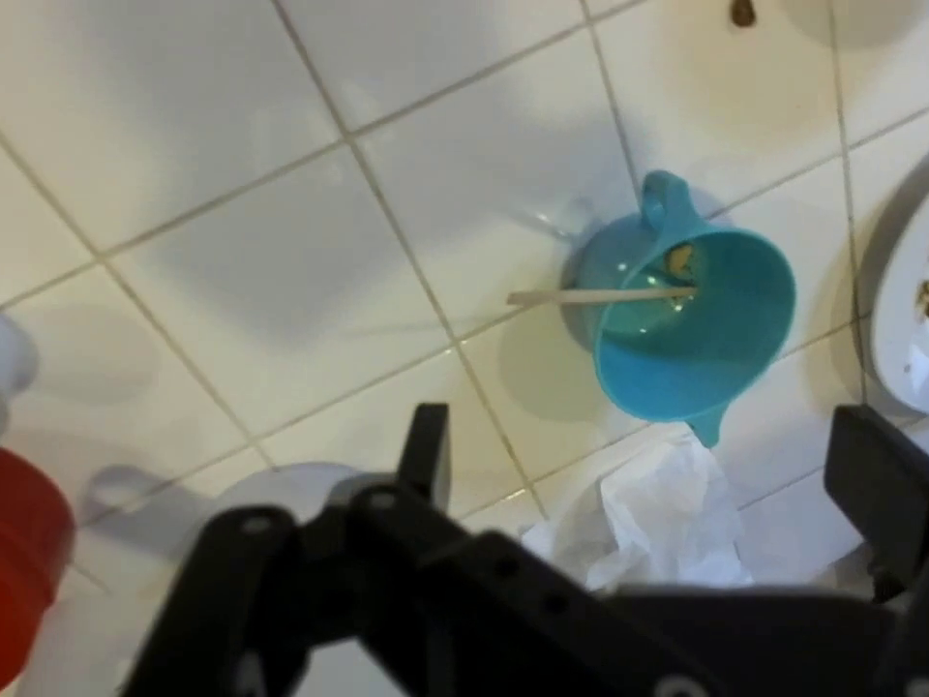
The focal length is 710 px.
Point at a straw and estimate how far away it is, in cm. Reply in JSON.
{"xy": [601, 296], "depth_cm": 31.1}
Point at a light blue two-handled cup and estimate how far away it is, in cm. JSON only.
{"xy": [739, 318], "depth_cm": 34.7}
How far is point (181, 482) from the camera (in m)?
0.350
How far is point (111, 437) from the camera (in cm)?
32.8
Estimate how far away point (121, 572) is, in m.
0.369
